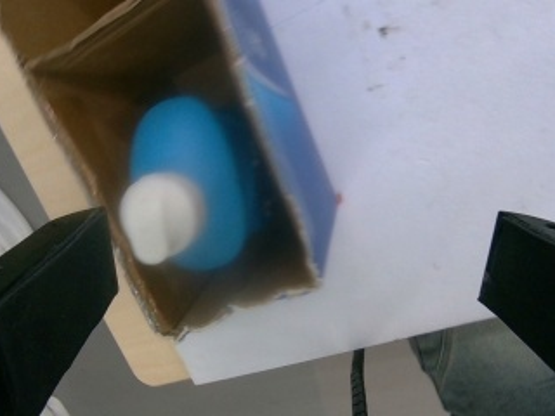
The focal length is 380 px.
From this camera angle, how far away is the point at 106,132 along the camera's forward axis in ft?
0.693

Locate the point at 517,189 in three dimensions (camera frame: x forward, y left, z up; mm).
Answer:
(303, -188, 14)

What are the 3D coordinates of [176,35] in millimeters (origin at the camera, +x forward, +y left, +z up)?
(224, 62, 104)

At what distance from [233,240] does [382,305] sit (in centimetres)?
22.1

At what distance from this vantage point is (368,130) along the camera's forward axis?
310 mm

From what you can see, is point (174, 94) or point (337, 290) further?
point (337, 290)

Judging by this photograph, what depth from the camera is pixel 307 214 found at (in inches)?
7.38

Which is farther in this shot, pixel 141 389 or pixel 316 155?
pixel 141 389

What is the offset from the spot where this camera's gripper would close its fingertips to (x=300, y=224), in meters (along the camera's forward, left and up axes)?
(0.054, -0.006, 0.000)

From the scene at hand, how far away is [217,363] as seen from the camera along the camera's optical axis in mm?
398

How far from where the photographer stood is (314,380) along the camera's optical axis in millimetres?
1136

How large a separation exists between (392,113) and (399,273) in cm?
13.8

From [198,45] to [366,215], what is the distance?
7.54 inches

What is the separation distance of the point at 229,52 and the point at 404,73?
0.185 meters

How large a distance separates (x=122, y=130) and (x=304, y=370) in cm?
106.6

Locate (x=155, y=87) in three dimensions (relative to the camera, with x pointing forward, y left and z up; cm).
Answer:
(28.5, 9.4, 9.3)

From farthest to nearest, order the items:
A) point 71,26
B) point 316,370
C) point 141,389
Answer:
point 141,389, point 316,370, point 71,26

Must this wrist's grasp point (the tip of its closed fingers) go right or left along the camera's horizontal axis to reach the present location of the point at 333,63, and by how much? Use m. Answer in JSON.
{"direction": "right", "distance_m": 0.040}

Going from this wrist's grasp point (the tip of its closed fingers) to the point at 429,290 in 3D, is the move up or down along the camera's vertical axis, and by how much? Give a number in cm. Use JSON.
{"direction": "down", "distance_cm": 6.5}

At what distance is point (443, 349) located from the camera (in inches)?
18.39

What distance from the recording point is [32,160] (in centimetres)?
39.7

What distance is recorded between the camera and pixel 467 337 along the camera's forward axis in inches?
17.53

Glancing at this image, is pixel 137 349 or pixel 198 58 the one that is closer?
pixel 198 58

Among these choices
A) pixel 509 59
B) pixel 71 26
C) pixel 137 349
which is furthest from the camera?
pixel 137 349

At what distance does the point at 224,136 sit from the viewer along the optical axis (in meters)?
0.178

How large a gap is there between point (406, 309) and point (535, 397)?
0.234m

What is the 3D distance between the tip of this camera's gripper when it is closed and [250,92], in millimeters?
72
